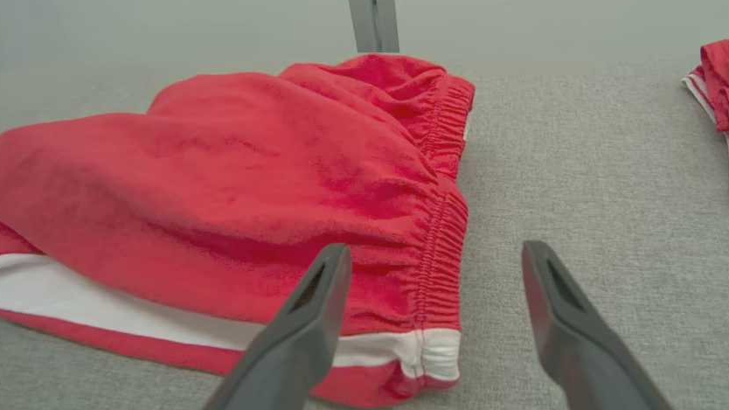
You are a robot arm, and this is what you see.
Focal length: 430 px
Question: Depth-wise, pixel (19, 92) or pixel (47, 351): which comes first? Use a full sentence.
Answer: Comparing pixel (19, 92) and pixel (47, 351), the smaller distance from the camera belongs to pixel (47, 351).

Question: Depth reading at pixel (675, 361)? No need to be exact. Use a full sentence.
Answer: Relative to the camera, pixel (675, 361) sits at a depth of 6 in.

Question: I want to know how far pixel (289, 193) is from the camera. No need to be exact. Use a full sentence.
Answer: Pixel (289, 193) is at a depth of 7 in.

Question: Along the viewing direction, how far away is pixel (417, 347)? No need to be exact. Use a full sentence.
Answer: In this image, the depth of pixel (417, 347) is roughly 6 in.

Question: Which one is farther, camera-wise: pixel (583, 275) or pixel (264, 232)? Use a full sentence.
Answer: Given pixel (583, 275) and pixel (264, 232), the farther one from the lens is pixel (583, 275).

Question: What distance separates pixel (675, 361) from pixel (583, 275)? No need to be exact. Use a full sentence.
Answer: The straight-line distance between pixel (675, 361) and pixel (583, 275) is 2 in.

